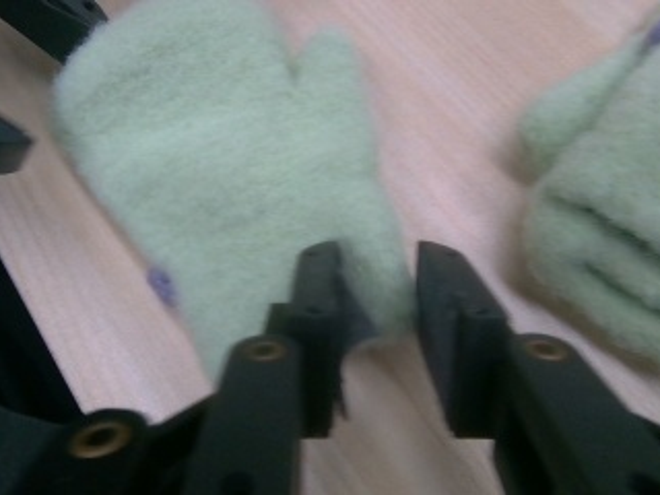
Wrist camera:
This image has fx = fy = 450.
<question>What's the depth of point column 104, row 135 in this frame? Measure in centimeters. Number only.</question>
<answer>10.3</answer>
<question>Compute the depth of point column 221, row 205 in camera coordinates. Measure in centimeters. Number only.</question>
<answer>9.5</answer>
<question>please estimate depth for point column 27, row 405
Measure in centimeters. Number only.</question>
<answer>20.6</answer>
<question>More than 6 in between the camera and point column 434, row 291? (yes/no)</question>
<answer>No</answer>
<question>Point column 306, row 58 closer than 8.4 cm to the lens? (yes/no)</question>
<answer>No</answer>
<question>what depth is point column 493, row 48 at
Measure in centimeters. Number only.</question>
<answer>14.0</answer>
